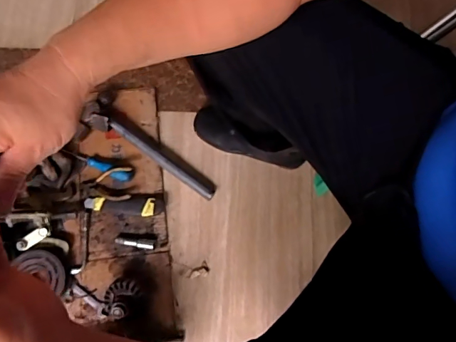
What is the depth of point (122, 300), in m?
0.743
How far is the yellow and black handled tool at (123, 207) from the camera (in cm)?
83.2
